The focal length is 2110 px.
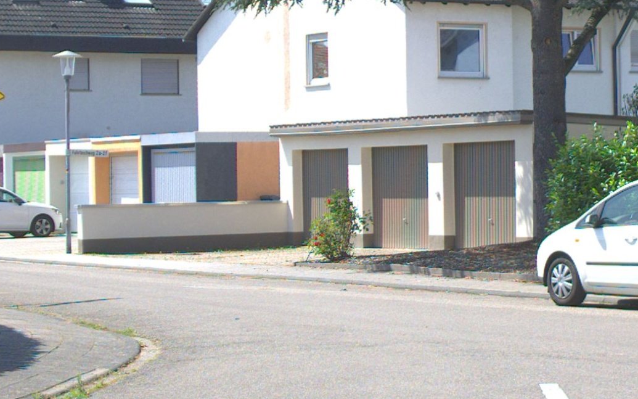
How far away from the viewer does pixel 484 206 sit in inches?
1643

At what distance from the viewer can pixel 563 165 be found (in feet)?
116

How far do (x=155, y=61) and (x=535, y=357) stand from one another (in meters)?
56.5

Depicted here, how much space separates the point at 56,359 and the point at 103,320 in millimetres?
6173

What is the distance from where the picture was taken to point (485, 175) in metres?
41.8

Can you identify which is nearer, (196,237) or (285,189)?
(196,237)

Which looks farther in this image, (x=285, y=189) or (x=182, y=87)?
(x=182, y=87)

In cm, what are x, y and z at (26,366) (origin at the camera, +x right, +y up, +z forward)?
(-247, -140, 1787)

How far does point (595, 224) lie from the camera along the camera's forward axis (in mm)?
25458

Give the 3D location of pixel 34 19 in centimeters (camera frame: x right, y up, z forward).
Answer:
(-956, 600, 7093)

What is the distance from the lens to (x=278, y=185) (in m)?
51.8

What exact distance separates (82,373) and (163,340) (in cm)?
406

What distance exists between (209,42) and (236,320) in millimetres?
50286

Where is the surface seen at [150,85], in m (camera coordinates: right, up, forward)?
(-5.82, 3.91, 73.08)

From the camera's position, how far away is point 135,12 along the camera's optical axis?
73445 millimetres

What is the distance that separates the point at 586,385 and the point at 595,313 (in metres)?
8.50

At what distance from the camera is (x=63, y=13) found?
71.7 m

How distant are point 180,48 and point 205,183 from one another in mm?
21586

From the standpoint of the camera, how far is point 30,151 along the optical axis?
61033 millimetres

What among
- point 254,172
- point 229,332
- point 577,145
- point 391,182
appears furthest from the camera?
point 254,172

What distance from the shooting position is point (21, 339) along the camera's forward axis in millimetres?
20094

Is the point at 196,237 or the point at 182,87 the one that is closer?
the point at 196,237

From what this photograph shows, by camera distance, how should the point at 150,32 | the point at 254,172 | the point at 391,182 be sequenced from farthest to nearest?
the point at 150,32 > the point at 254,172 > the point at 391,182
